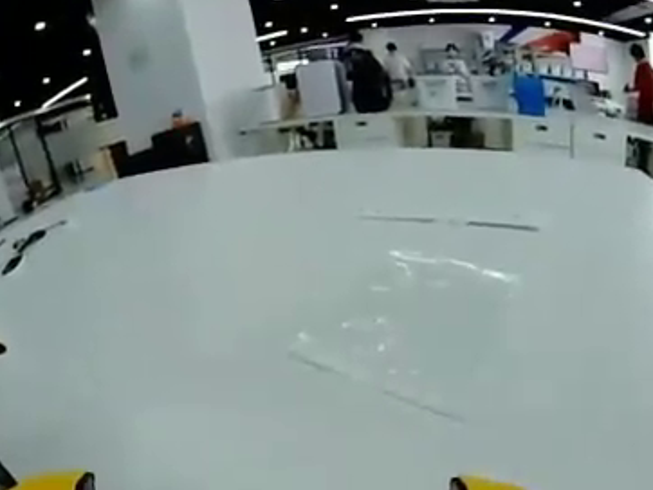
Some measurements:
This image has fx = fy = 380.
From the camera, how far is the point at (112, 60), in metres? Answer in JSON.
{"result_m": 2.85}
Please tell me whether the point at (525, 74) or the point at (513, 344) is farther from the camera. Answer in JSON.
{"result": "point at (525, 74)"}
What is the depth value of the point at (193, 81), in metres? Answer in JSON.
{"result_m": 2.66}
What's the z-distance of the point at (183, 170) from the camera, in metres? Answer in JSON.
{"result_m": 1.41}
